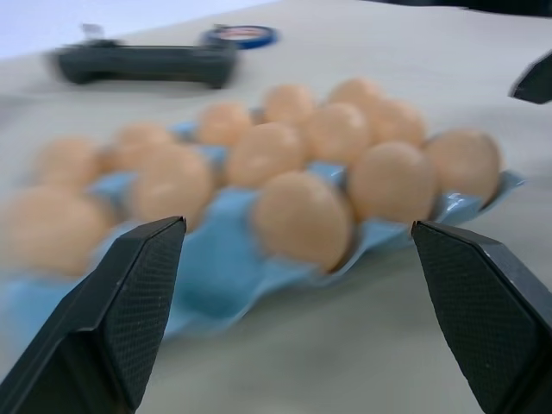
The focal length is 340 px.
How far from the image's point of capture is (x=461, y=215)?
0.166 metres

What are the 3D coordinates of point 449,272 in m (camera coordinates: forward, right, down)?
(0.083, 0.043, 0.016)

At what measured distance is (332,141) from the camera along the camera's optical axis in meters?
0.177

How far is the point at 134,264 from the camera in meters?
0.068

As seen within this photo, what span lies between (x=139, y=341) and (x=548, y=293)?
8.0 cm

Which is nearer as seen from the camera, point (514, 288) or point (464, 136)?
point (514, 288)

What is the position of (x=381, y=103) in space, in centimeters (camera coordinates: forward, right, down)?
(20.8, 6.5, -6.4)

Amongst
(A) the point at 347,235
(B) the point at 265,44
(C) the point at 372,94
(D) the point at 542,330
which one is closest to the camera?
(D) the point at 542,330

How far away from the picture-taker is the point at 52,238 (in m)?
0.137

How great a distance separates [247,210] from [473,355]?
0.323 ft

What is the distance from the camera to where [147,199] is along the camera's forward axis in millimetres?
153

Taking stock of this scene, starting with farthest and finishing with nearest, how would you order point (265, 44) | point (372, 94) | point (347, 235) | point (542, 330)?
point (265, 44) → point (372, 94) → point (347, 235) → point (542, 330)

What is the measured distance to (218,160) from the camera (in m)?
0.180

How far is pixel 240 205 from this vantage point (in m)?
0.148

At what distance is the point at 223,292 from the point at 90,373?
0.085 metres

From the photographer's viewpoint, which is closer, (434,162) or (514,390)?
(514,390)

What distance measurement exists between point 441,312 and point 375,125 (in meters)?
0.139

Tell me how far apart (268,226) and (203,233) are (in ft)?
0.093

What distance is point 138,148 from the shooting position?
0.192m

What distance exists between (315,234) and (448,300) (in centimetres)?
6.3

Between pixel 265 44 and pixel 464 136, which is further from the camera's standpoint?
pixel 265 44

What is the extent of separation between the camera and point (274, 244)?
0.141m

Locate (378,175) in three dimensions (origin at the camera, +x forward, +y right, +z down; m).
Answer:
(0.157, 0.047, -0.015)
